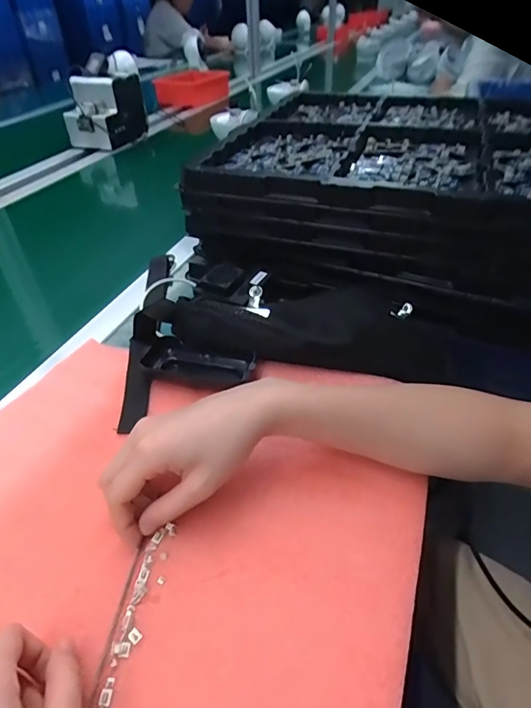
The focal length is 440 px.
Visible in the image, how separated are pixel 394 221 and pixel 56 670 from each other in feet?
1.520

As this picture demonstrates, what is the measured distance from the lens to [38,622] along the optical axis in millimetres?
279

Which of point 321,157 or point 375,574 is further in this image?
point 321,157

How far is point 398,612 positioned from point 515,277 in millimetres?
343

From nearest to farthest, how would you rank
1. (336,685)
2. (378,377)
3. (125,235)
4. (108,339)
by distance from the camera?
(336,685), (378,377), (108,339), (125,235)

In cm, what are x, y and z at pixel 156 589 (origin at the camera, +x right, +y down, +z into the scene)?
(-7.2, 15.5, 29.1)

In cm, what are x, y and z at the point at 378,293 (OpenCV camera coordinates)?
(13.2, -7.0, 51.7)

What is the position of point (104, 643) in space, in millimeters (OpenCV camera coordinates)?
(-97, 175, 267)

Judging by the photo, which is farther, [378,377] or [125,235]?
[125,235]

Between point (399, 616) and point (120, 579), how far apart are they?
183 mm

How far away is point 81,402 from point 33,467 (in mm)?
76

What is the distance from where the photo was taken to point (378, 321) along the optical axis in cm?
47.8

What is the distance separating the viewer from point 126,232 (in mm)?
1318

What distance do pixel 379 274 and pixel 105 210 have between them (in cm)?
100.6

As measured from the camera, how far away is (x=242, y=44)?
235.1 centimetres

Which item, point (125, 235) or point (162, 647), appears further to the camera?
point (125, 235)

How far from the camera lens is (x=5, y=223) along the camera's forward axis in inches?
36.41

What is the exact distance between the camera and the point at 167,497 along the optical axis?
0.996 ft

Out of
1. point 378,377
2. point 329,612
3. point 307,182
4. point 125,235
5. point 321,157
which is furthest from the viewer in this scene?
point 125,235

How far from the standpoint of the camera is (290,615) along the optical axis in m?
0.277

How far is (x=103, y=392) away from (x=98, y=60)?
1.073 meters

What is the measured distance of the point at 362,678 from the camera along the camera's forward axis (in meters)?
0.252

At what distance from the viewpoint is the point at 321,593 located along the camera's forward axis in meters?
0.288
